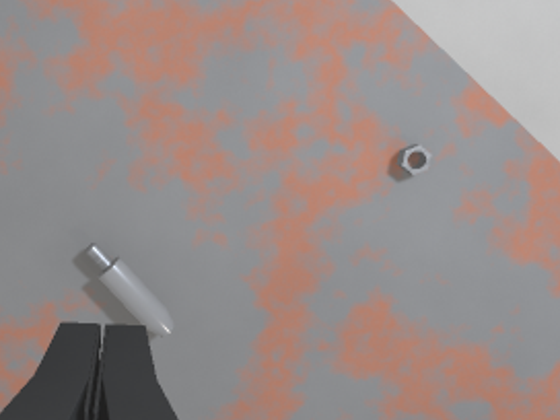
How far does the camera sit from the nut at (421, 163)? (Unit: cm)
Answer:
Somewhere near 22.0 centimetres.
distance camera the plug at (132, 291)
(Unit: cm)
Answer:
19.5 centimetres, roughly.
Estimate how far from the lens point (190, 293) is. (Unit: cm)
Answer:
It's 21.2 centimetres away.
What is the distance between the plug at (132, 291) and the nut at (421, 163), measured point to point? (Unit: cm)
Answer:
Close to 11.9 centimetres.
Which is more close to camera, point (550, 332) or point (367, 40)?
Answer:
Point (367, 40) is closer.
